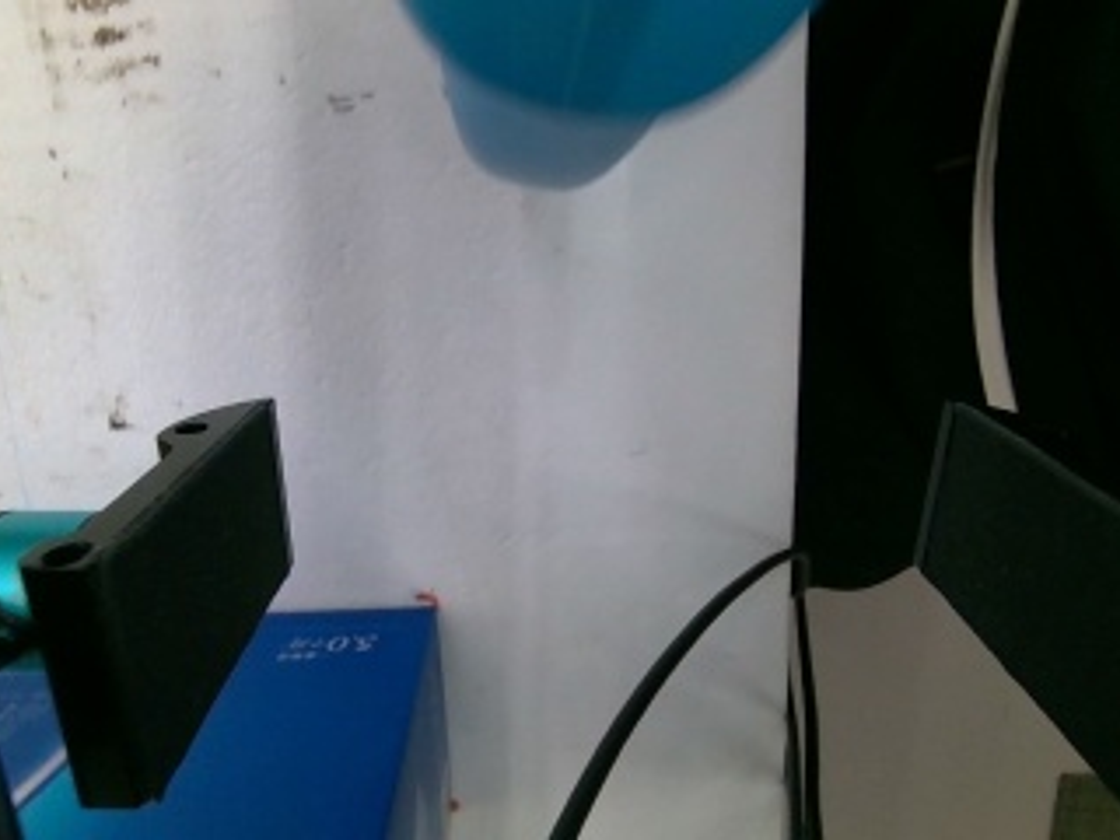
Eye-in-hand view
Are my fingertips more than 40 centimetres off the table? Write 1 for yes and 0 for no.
0
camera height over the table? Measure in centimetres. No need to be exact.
28
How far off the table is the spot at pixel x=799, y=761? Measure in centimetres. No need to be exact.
0
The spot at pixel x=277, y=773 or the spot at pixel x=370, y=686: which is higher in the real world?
spot at pixel x=277, y=773
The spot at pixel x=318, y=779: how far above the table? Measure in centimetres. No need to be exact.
10
